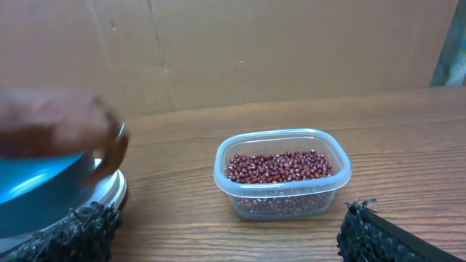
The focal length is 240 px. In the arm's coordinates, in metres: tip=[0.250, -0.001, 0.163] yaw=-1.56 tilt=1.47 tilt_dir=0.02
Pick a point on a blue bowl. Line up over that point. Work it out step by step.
Blue bowl: at (42, 190)
Where the gripper would land: below the picture
Gap right in the picture ≈ -0.207 m
Gap up in the picture ≈ 0.114 m
Picture right, in the arm's axes = (cos(yaw), sin(yaw)) = (cos(-1.56), sin(-1.56)) = (0.011, -1.000)
Picture up, in the arm's axes = (-sin(yaw), cos(yaw)) = (1.000, 0.011)
Move = gap right × picture right + gap up × picture up = -0.207 × (0.011, -1.000) + 0.114 × (1.000, 0.011) = (0.112, 0.208) m
Goal = tip + move = (0.250, -0.001) + (0.112, 0.208) = (0.362, 0.207) m
Length of the move = √(0.112² + 0.208²) = 0.236 m
Lined up before moving (within 0.02 m)? 0.236 ≥ 0.02, so no
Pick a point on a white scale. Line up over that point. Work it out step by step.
White scale: at (109, 191)
Where the gripper would land: below the picture
Gap right in the picture ≈ -0.185 m
Gap up in the picture ≈ 0.174 m
Picture right, in the arm's axes = (cos(yaw), sin(yaw)) = (cos(-1.56), sin(-1.56)) = (0.011, -1.000)
Picture up, in the arm's axes = (-sin(yaw), cos(yaw)) = (1.000, 0.011)
Move = gap right × picture right + gap up × picture up = -0.185 × (0.011, -1.000) + 0.174 × (1.000, 0.011) = (0.172, 0.187) m
Goal = tip + move = (0.250, -0.001) + (0.172, 0.187) = (0.422, 0.186) m
Length of the move = √(0.172² + 0.187²) = 0.254 m
Lined up before moving (within 0.02 m)? 0.254 ≥ 0.02, so no
